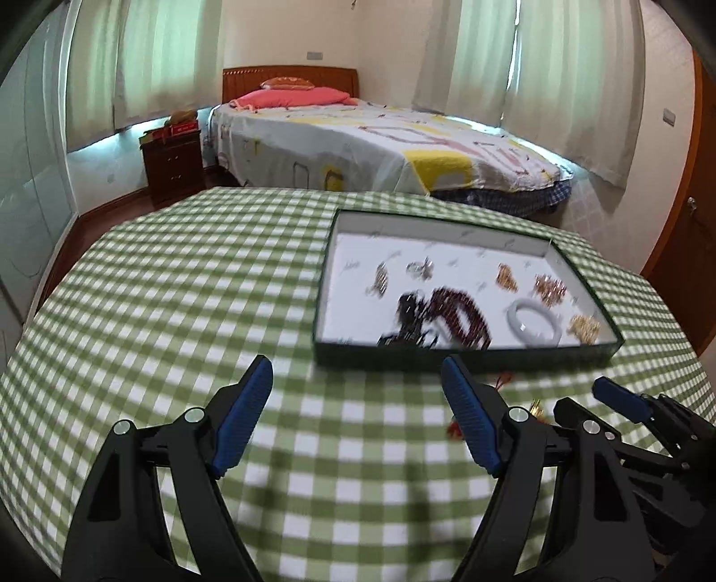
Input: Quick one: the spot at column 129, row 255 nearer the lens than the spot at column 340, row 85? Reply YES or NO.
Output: YES
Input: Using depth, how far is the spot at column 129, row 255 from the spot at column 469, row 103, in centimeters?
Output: approximately 201.1 cm
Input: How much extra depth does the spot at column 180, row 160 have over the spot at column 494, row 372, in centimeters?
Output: approximately 128.8 cm
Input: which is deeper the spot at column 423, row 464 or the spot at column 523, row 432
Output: the spot at column 423, row 464
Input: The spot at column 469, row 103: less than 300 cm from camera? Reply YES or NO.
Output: YES
